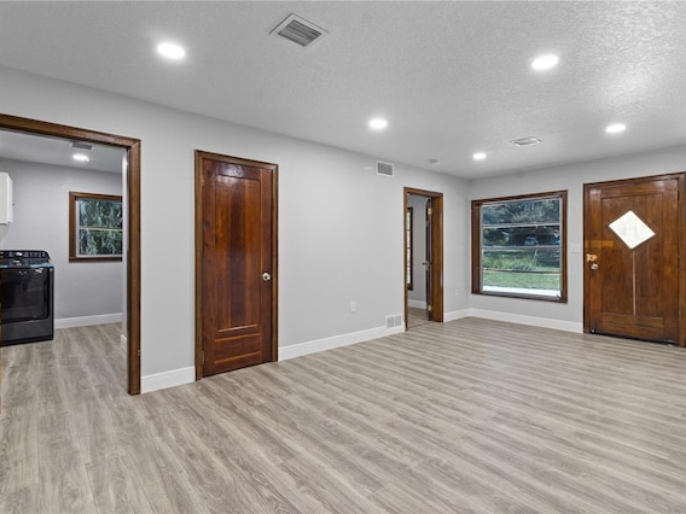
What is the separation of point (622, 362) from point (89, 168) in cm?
799

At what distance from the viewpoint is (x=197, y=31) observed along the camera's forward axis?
91.5 inches

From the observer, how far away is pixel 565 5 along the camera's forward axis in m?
2.03

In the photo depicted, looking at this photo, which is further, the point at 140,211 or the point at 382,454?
the point at 140,211

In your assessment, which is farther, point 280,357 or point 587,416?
point 280,357

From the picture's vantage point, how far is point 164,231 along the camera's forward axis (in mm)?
3498

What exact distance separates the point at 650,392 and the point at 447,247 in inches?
146

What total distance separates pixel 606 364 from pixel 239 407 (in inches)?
149

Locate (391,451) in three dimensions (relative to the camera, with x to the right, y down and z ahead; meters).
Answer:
(0.30, 1.20, 2.33)

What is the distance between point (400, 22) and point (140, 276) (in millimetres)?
2845

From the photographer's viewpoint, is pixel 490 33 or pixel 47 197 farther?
pixel 47 197

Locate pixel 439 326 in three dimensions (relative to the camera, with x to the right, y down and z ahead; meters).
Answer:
(1.56, 1.12, 6.11)

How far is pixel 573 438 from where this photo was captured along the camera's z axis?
2448 millimetres

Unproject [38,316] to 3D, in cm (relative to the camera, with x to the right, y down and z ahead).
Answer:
(-418, 82, 531)

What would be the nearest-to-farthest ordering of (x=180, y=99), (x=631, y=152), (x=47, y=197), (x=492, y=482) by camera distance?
(x=492, y=482), (x=180, y=99), (x=631, y=152), (x=47, y=197)

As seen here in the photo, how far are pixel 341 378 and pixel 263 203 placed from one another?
6.62 feet

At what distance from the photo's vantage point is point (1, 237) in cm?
566

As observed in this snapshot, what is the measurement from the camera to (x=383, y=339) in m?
5.25

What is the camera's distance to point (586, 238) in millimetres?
5550

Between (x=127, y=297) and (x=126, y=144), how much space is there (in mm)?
1342

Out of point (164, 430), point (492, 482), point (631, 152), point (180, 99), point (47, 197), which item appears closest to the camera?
point (492, 482)

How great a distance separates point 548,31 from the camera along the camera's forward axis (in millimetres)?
2272

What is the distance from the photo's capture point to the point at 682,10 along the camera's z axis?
2.04m
